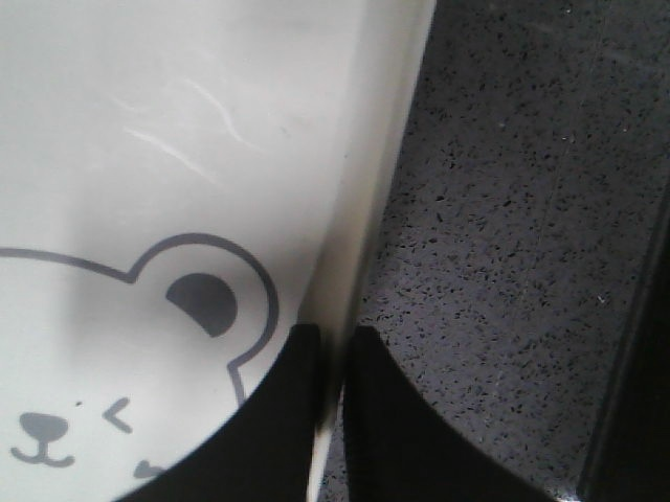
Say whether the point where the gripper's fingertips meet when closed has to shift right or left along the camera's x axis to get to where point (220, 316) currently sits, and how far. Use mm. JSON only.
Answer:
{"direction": "left", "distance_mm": 30}

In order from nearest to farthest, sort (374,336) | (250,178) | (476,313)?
(374,336) → (250,178) → (476,313)

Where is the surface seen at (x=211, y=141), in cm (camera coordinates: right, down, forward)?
(-3.2, -2.3, 13.2)

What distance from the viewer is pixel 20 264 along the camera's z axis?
126 mm

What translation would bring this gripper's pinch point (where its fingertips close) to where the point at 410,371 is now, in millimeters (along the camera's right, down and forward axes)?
(34, 35, 121)

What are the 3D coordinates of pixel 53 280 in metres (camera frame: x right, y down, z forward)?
(-0.069, 0.012, 0.127)

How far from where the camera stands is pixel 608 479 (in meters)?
0.248

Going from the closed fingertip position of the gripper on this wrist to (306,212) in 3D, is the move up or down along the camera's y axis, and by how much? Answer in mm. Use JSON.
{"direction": "up", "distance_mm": 35}

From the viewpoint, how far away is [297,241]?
0.137 m

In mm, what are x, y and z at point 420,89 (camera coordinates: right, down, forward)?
(38, -66, 242)

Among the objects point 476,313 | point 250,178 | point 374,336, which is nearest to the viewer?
point 374,336

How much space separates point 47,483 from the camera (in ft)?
0.439

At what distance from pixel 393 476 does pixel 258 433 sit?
2.1 centimetres

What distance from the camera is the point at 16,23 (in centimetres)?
12.2

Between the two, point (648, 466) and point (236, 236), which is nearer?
point (236, 236)

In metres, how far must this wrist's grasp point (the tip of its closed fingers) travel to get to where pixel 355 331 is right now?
0.008

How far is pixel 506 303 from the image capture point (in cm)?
24.6

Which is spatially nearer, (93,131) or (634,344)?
(93,131)

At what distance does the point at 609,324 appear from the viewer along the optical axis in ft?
0.824

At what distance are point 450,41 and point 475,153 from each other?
5.3cm

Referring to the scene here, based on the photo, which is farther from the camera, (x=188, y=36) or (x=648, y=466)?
(x=648, y=466)

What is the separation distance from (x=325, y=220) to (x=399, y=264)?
0.111 m

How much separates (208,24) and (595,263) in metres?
0.208

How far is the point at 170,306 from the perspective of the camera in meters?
0.130

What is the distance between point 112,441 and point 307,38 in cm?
11.2

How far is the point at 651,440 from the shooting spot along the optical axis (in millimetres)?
248

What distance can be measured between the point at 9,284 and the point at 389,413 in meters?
0.099
